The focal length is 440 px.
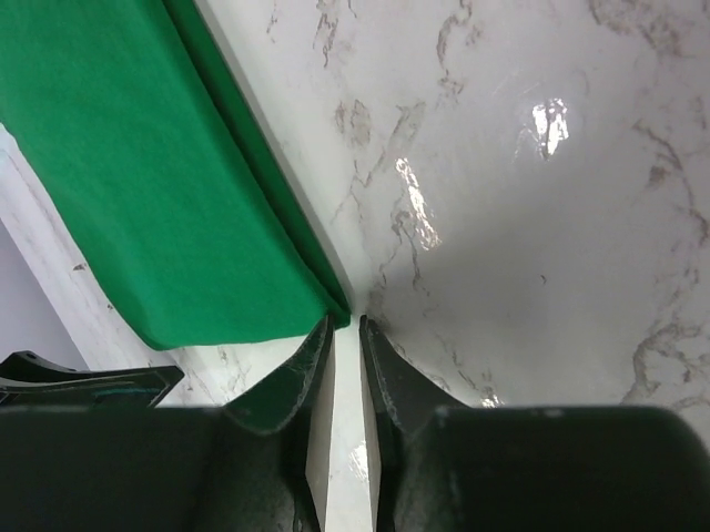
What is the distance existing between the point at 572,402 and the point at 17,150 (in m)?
0.454

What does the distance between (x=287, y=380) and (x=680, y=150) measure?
3.32 inches

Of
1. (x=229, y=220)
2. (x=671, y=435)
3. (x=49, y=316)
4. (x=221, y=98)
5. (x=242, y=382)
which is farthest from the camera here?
(x=49, y=316)

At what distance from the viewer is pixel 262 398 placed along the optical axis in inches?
3.19

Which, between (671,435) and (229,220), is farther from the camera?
(229,220)

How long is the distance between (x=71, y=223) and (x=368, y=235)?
0.802 feet

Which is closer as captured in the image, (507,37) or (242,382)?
(507,37)

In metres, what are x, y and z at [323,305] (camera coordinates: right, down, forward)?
(-0.010, 0.013, 0.152)

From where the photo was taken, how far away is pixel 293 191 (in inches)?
5.80

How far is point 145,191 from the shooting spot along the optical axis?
0.196 metres

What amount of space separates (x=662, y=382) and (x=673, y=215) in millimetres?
38

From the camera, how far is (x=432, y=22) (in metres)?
0.092

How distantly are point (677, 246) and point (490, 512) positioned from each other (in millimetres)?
75

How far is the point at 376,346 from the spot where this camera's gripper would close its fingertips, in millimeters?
36

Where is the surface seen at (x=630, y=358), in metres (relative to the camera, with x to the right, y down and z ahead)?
(0.061, 0.020, 0.095)

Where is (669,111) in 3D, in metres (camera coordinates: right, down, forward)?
(0.053, -0.026, 0.072)

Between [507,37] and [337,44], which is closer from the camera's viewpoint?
[507,37]

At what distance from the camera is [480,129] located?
0.095 metres

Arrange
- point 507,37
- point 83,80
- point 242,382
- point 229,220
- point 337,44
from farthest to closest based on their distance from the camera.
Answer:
point 242,382
point 83,80
point 229,220
point 337,44
point 507,37

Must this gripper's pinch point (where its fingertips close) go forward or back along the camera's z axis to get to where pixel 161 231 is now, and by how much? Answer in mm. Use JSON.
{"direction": "forward", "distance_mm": 56}

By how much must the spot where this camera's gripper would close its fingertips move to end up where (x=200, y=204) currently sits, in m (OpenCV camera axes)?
(-0.059, -0.046, 0.023)

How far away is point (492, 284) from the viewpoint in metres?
0.110

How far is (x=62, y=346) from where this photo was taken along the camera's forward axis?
656 mm

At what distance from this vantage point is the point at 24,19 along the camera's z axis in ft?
0.631

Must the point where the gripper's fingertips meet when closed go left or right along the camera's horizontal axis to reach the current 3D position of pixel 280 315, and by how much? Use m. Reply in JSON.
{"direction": "left", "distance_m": 0.027}

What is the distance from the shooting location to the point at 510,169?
0.094m

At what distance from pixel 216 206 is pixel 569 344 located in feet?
0.419
